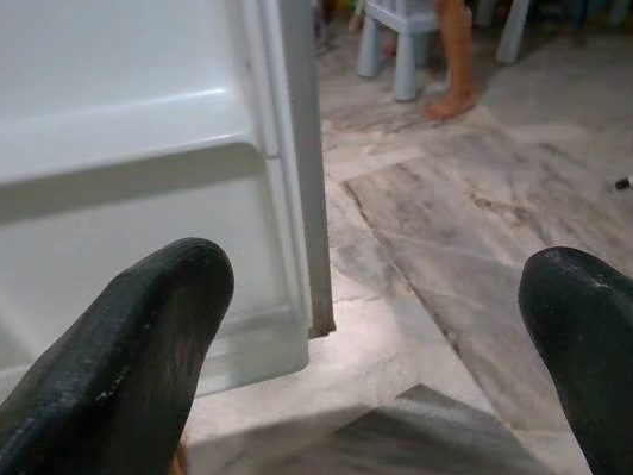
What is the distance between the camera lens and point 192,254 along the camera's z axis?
0.297 ft

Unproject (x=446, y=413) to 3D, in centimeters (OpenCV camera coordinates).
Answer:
(23.7, 32.1, 86.9)

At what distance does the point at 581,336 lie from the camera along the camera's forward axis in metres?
0.077

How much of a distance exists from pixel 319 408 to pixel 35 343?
55.7 centimetres

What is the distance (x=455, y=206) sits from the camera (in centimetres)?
127.5

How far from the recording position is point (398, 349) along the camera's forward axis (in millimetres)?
969

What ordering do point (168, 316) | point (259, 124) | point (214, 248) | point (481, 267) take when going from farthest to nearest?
point (481, 267) → point (259, 124) → point (214, 248) → point (168, 316)

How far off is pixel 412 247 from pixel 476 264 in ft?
0.516

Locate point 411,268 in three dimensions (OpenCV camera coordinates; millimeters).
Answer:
(221, 72, 1121)

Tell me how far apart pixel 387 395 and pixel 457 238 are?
18.29 inches

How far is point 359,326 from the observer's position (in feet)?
3.319

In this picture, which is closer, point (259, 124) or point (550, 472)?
point (259, 124)

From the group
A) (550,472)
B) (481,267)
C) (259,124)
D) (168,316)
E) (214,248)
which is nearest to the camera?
(168,316)

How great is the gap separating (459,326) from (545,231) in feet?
1.297

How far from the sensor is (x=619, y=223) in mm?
1204

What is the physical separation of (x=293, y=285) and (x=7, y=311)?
0.286 m

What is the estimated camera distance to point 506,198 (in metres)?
1.293

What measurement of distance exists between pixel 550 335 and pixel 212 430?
2.899 ft

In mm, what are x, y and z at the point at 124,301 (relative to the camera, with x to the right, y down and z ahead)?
(-27, 9, 70)

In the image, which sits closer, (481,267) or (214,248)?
(214,248)

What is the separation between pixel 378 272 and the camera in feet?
3.675

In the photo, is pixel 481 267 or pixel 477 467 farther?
pixel 481 267

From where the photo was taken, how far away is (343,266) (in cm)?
113.8
